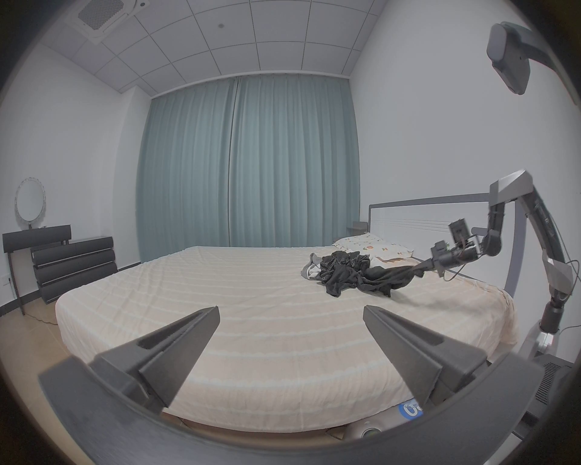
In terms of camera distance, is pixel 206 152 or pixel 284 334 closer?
pixel 284 334

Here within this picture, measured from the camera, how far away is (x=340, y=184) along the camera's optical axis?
196.2 centimetres

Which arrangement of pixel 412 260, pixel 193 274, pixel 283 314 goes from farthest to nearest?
pixel 412 260 > pixel 193 274 > pixel 283 314

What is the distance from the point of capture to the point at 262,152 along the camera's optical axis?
1.86 metres

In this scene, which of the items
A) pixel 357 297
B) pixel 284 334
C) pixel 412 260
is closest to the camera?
pixel 284 334

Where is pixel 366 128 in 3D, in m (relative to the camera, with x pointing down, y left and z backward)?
(-1.286, -0.952, -1.611)

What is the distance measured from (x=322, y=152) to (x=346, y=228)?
1058mm

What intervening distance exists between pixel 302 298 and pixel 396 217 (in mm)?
1121

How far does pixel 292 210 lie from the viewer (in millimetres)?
1954

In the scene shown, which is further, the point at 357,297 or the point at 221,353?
the point at 357,297

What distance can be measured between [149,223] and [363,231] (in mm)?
3028

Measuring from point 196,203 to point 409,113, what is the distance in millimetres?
2505

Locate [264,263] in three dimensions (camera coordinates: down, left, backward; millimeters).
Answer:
(216, 179, -1075)

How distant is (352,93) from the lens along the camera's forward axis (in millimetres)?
1785

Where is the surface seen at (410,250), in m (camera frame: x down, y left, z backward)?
(0.139, -0.917, -1.005)

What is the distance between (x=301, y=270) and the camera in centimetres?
93.5

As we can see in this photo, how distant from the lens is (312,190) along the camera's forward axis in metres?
1.94

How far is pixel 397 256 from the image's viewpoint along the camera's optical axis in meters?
1.00

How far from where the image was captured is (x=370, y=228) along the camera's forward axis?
5.397 feet

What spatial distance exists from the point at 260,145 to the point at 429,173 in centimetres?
184.3

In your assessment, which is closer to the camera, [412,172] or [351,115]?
[412,172]

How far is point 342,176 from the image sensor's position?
1.95m

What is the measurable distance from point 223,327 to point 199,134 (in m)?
2.42
